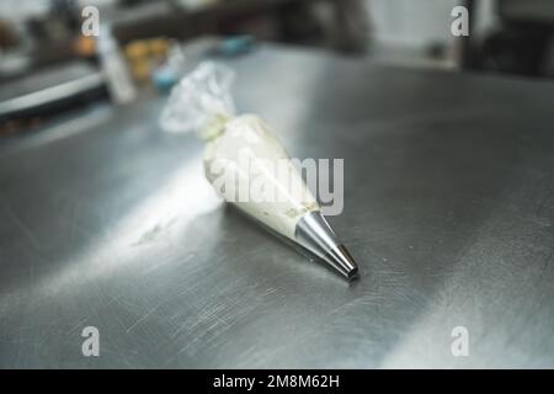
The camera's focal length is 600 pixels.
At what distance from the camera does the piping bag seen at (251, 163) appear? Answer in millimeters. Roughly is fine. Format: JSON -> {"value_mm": 462}
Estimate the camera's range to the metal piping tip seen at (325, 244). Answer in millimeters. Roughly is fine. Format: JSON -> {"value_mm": 425}
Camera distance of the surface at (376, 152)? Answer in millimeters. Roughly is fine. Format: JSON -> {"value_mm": 567}
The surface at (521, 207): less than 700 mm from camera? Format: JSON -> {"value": true}
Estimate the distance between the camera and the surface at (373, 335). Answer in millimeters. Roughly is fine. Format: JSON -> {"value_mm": 382}
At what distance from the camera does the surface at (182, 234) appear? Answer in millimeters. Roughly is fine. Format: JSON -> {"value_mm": 491}
